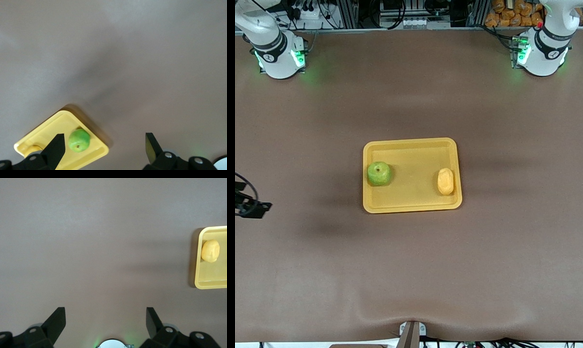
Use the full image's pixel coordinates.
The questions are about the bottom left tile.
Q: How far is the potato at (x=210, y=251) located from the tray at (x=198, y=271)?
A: I get 9.8 cm.
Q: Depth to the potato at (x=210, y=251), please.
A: About 51.2 cm.
